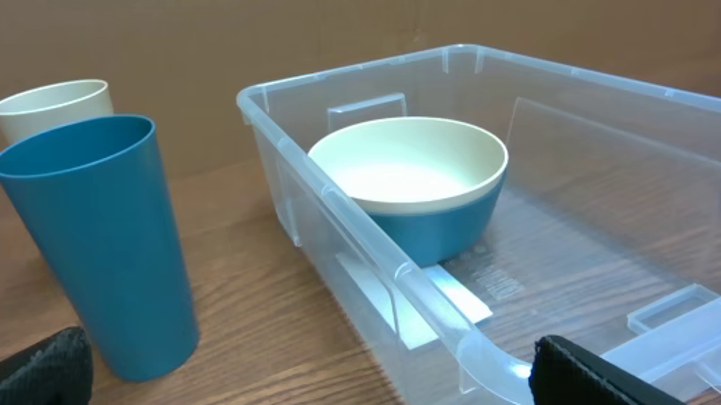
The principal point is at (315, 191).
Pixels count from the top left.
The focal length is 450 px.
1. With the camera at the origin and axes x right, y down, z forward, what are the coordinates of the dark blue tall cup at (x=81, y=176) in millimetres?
(-120, -8, 230)
